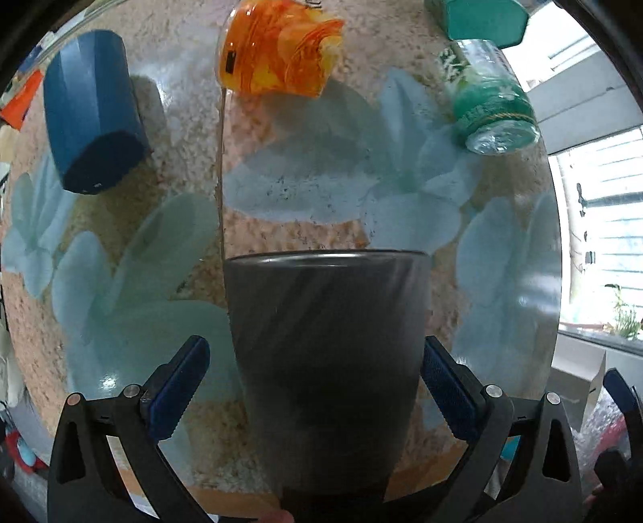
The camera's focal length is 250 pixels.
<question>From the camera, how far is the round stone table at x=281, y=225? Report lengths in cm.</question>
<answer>Looks like 13.0 centimeters.</answer>
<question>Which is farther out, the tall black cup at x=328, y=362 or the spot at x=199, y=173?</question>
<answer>The spot at x=199, y=173 is the farther one.</answer>
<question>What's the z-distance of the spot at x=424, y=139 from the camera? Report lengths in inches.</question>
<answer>Around 5.4 inches.</answer>
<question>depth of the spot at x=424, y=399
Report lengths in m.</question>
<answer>Maybe 0.146 meters.</answer>
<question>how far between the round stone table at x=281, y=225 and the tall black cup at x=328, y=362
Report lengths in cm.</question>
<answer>Roughly 8.5 centimeters in a straight line.</answer>
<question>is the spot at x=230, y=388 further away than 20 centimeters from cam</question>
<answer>No</answer>
